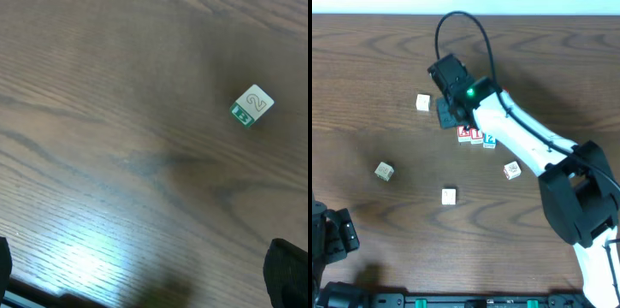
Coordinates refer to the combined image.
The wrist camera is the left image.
**Question:** Hey, how wide's the green-marked cube seen at (252, 106)?
[A] 0.09 m
[B] 0.02 m
[C] 0.04 m
[D] 0.18 m
**Answer:** C

**Question:** How far away from the viewer does the green-marked cube seen at (252, 106) sit?
[A] 0.21 m
[B] 0.61 m
[C] 0.30 m
[D] 0.42 m
**Answer:** C

